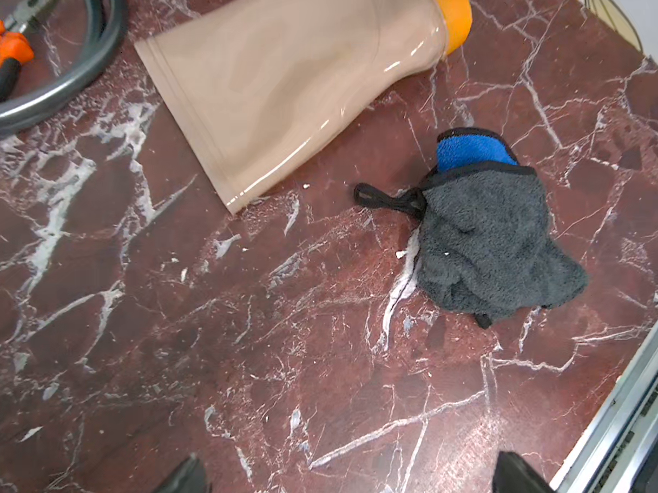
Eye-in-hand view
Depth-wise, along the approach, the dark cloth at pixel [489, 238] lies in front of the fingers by 16.7 cm.
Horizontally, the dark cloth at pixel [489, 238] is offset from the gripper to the right.
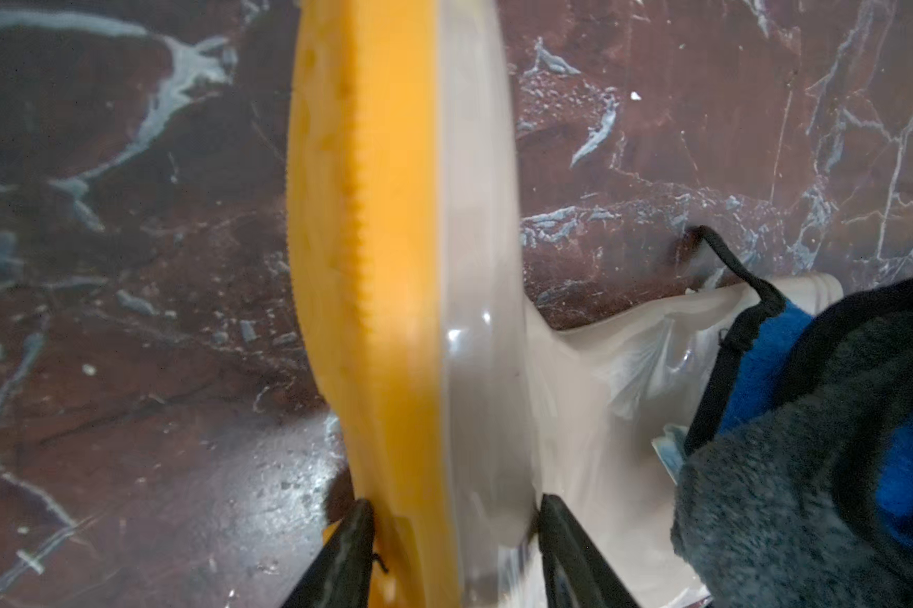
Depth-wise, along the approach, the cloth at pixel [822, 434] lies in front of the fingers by 0.9 cm.
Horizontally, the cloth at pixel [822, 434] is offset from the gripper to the right.
